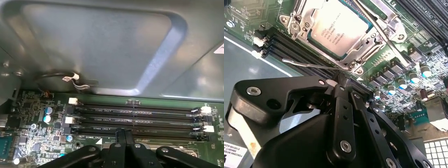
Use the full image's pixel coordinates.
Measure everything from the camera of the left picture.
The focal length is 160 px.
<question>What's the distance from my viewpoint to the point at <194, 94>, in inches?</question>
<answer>about 7in</answer>
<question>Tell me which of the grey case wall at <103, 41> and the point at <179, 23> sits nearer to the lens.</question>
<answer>the point at <179, 23></answer>
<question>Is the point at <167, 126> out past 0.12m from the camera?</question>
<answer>yes</answer>
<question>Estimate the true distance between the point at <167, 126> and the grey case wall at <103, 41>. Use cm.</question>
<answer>about 13cm</answer>
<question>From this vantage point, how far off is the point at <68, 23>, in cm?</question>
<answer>about 9cm</answer>
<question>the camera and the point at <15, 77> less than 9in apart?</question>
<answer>yes</answer>
